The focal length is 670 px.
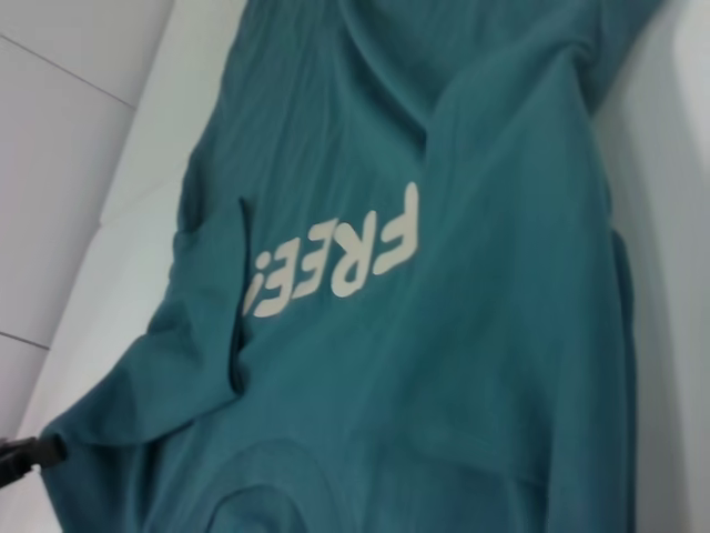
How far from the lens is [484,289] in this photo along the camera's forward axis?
0.269 metres

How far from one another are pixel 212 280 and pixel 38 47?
0.658 m

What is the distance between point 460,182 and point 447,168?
0.054 ft

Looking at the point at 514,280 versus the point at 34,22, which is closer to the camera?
the point at 514,280

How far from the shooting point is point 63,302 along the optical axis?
0.947 metres

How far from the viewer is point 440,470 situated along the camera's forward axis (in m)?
0.259

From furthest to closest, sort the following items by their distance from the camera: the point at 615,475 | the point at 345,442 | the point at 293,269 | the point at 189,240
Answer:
the point at 189,240, the point at 293,269, the point at 345,442, the point at 615,475

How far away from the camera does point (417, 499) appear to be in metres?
0.263

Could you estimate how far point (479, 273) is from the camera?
273mm

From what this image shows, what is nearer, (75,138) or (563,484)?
(563,484)

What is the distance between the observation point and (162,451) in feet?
1.508

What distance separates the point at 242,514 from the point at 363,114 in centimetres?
24.4

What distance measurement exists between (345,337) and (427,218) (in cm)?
7.9

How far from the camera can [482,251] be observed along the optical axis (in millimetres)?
274

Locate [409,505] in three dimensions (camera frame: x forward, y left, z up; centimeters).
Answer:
(26.4, -1.9, -9.2)

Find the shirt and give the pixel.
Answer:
(477,333)

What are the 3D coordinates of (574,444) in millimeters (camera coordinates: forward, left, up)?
(209, -66, -54)

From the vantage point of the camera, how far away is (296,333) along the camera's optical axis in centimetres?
39.5
